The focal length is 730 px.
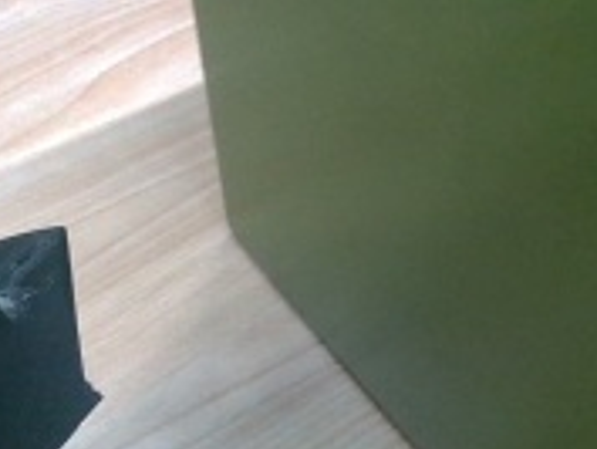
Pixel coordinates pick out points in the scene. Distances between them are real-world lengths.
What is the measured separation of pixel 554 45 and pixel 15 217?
183 mm

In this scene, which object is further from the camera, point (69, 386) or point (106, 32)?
point (106, 32)

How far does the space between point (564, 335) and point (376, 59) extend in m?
0.049

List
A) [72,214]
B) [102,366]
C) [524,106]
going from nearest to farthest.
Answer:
[524,106] → [102,366] → [72,214]

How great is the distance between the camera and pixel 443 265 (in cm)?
11.9

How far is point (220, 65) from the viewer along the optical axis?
0.528 ft

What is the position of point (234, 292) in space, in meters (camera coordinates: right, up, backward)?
(-0.017, -0.019, -0.203)

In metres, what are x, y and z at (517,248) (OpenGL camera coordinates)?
(0.031, -0.003, -0.100)

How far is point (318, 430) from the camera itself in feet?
0.579

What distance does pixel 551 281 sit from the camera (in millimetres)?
97

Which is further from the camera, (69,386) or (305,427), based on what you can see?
(305,427)

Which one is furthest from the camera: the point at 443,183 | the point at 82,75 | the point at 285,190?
the point at 82,75

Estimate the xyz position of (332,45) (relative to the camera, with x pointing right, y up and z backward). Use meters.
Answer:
(0.006, 0.029, -0.119)

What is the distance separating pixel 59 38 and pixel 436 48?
0.215 meters

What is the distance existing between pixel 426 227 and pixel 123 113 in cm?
15.8

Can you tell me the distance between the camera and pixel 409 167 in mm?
115

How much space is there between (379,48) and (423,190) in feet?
0.075

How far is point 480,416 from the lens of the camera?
13.3 cm

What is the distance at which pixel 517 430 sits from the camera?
123mm

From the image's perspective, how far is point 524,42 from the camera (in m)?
0.082

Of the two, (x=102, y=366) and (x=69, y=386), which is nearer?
(x=69, y=386)

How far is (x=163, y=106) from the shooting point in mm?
253

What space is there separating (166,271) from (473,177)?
0.408ft
